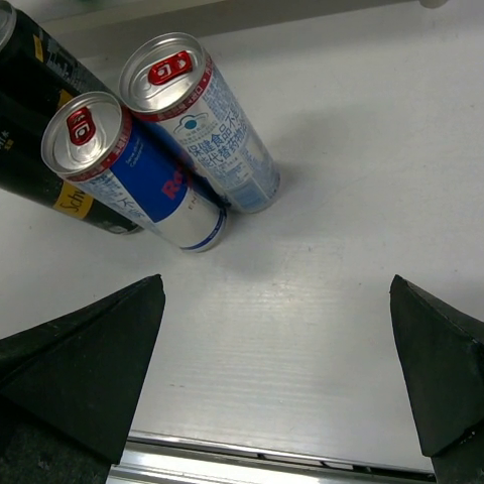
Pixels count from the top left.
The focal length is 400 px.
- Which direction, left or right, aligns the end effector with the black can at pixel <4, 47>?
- That's left.
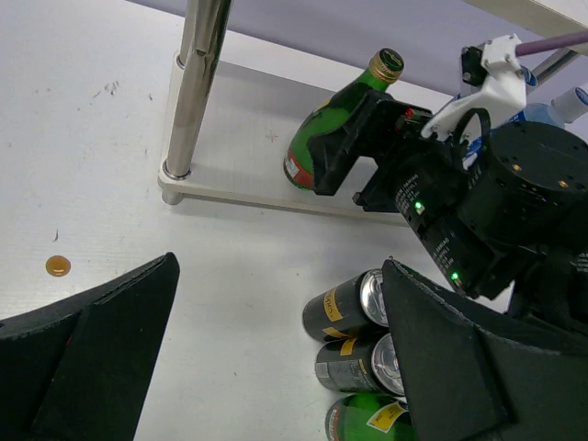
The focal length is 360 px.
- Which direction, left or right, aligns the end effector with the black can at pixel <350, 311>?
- That's right.
